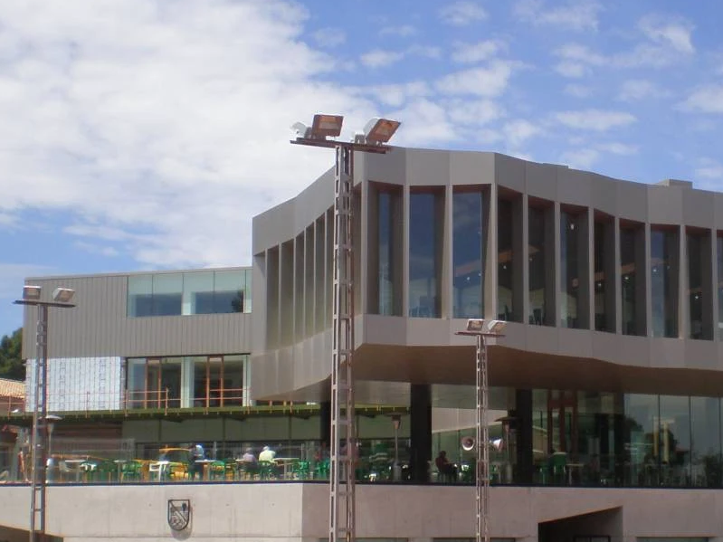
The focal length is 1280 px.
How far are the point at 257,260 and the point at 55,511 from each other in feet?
46.0

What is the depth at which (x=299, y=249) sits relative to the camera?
5187 centimetres

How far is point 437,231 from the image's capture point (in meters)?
46.1

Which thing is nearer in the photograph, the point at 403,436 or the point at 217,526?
the point at 217,526

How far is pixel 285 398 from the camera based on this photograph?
55.3 meters

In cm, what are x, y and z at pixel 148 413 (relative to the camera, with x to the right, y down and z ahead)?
(-1164, 789, 7090)

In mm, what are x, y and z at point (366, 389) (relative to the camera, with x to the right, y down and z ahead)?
(246, 5254, 56507)

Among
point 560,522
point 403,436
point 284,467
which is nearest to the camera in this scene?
point 284,467

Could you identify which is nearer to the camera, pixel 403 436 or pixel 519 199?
pixel 519 199

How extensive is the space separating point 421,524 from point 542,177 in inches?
534

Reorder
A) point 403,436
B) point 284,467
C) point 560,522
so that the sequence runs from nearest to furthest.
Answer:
point 284,467, point 560,522, point 403,436

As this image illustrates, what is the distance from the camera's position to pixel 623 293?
5055 centimetres

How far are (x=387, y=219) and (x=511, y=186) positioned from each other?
4.67 meters

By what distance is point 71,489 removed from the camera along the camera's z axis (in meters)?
48.4

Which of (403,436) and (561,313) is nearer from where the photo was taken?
(561,313)

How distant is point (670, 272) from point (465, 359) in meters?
10.6

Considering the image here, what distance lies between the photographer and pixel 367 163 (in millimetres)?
45019

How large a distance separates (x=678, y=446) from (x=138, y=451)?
77.8ft

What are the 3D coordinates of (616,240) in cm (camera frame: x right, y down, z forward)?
(999, -122, 4957)

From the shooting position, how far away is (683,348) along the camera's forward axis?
1994 inches

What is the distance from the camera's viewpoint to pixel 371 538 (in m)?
45.5

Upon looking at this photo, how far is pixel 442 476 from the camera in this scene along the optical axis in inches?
1917

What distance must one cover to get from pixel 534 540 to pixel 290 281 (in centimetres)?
1476
